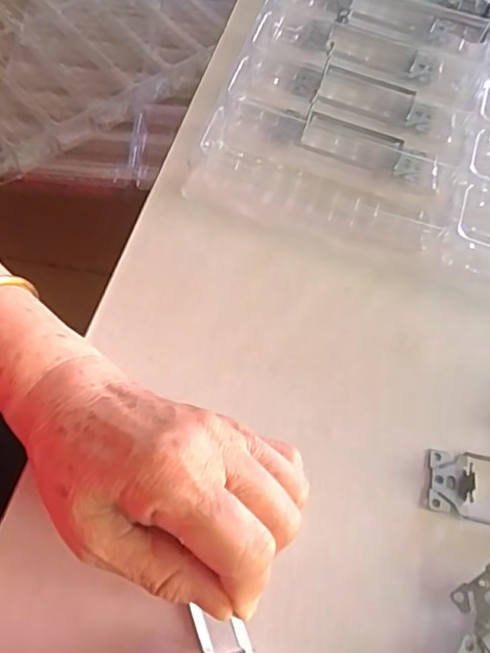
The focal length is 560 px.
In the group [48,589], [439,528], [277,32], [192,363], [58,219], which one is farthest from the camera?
[58,219]

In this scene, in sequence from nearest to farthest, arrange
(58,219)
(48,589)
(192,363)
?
(48,589)
(192,363)
(58,219)

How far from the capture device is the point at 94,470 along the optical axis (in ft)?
0.74

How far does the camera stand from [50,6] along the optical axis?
0.71 m

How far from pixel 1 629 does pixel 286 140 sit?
0.34 metres

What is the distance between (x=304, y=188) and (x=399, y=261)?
0.270 ft

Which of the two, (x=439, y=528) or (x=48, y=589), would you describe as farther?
(x=439, y=528)

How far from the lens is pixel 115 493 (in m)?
0.22

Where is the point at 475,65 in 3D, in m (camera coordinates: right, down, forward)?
(0.175, -0.198, 0.431)

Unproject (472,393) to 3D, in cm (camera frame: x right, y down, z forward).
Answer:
(13.3, 3.9, 32.8)

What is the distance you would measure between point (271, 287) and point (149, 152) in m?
0.41

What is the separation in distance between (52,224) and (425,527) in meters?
0.54

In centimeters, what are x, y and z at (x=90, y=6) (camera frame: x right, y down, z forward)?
(-19.6, -40.8, 72.2)

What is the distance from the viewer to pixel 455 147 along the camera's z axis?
411 millimetres

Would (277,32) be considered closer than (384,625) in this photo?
No

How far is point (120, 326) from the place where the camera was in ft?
1.08

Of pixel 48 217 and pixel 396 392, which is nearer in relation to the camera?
pixel 396 392

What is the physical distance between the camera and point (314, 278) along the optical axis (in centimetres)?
35.5

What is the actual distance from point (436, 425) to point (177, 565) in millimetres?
169

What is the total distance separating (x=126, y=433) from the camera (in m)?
0.23

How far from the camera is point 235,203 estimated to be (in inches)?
14.82

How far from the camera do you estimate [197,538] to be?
21.1 centimetres

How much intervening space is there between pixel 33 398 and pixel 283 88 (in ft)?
1.00
